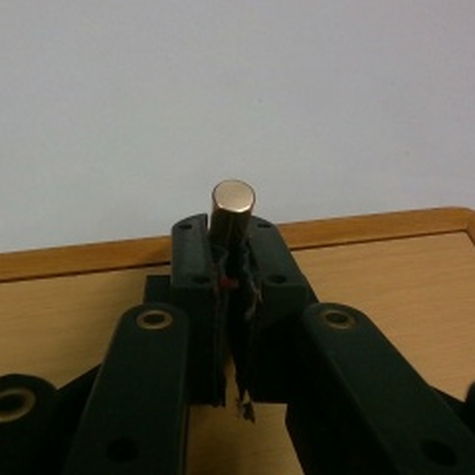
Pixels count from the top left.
the small metal cylinder at (234, 194) real-world length: 13 millimeters.
the small metal cylinder at (234, 194) camera depth: 86 millimeters.
